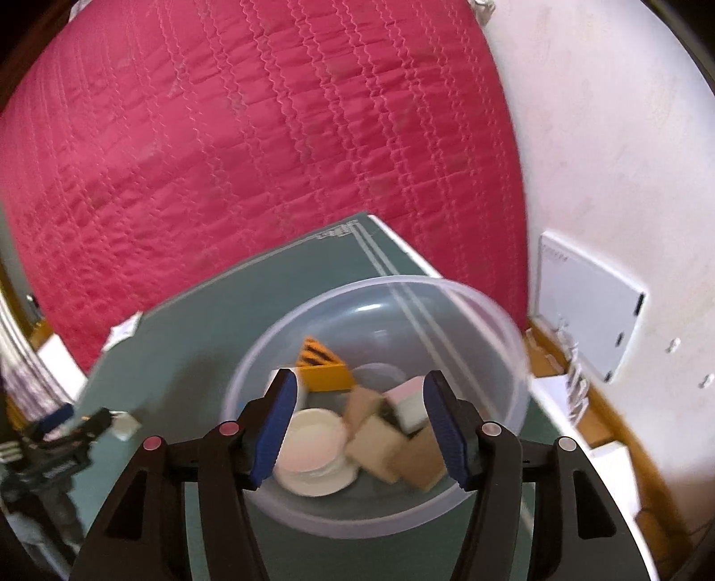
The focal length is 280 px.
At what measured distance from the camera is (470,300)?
0.210 metres

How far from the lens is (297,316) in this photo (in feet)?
0.873

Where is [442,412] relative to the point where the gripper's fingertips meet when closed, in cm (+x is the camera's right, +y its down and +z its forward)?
(2.8, 0.2, -4.2)

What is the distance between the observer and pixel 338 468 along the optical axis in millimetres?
146

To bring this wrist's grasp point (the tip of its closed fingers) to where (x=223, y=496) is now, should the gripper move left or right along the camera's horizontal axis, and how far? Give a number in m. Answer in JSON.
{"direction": "left", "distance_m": 0.033}

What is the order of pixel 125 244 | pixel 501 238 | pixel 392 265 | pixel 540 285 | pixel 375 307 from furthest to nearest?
pixel 540 285 → pixel 501 238 → pixel 125 244 → pixel 392 265 → pixel 375 307

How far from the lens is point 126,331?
1.690 ft

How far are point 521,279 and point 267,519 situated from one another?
3.168 ft

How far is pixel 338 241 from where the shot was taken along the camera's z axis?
0.490 m

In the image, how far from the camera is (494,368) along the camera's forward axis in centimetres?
18.0

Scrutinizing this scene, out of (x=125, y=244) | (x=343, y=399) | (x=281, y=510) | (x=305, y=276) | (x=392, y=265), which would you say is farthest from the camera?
(x=125, y=244)

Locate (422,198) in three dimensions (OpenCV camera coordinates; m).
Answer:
(0.159, -0.256, 0.633)

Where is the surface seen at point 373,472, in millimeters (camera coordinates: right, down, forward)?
(9, 102, 143)

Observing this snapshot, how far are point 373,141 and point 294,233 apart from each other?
0.285 metres

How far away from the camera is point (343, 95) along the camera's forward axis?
19.13 inches

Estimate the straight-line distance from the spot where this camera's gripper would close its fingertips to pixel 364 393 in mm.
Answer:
55

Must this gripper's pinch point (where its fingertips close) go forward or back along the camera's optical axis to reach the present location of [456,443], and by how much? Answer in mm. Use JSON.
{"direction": "back", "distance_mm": 57}

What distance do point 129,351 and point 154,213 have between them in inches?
13.07

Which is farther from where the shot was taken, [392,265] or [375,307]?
[392,265]

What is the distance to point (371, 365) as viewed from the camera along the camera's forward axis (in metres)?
0.229

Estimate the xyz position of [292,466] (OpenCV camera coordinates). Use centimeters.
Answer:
(-4.0, 10.0, 14.3)

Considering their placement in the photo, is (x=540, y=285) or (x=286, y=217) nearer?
(x=286, y=217)

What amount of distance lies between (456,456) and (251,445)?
0.061 metres

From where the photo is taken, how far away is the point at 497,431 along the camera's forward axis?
7.0cm

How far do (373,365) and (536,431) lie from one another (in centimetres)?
14.1

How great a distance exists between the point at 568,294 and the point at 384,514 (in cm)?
83.6

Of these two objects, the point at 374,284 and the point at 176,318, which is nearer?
the point at 374,284
